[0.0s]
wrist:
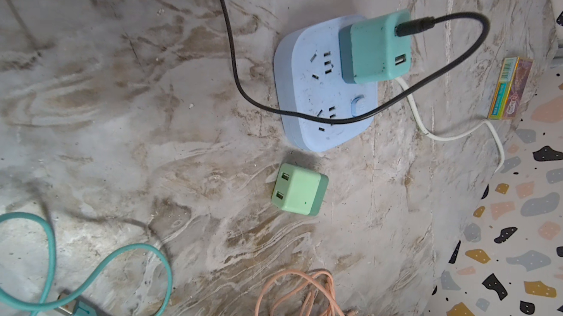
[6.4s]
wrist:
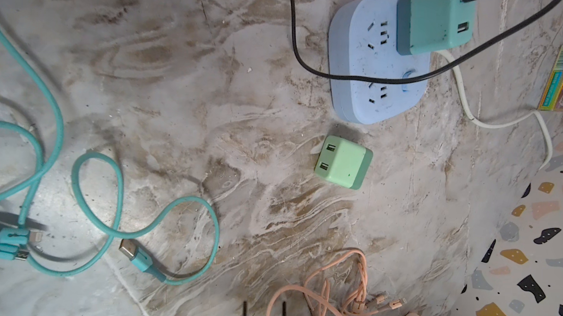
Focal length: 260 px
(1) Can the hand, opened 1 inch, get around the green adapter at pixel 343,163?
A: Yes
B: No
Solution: B
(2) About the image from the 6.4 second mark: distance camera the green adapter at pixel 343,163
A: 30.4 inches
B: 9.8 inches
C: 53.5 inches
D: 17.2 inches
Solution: B
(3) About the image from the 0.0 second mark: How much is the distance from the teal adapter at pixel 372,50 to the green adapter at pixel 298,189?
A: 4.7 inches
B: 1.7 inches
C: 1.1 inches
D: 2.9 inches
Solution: A
